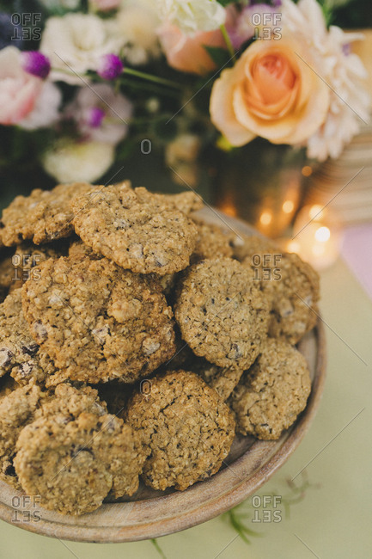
The picture puts the white flower at 77,44 at a depth of 45 centimetres.
The width across the peach rose at 270,95 works out to 8 centimetres.
Edge to edge, the green foliage at 247,507 spans 3 centimetres.
The width of the oatmeal cookie at 98,319 is 7 centimetres.
